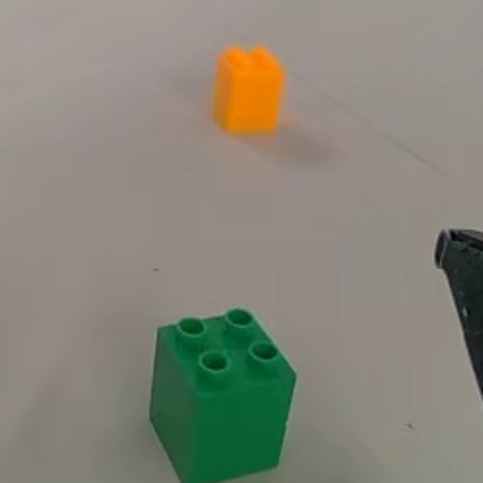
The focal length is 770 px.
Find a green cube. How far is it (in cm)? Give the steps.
Location: (222, 393)
Edge pixels: (202, 319), (244, 477)
Span in pixels = √((244 - 202)² + (477 - 319)²) = 163 px
Actual span ≈ 4.9 cm
Depth = focal length × actual span / span in pixels = 770 × 4.9 / 163 = 23.1 cm
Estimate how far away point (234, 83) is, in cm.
43.0
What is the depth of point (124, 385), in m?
0.261
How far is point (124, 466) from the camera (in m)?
0.231
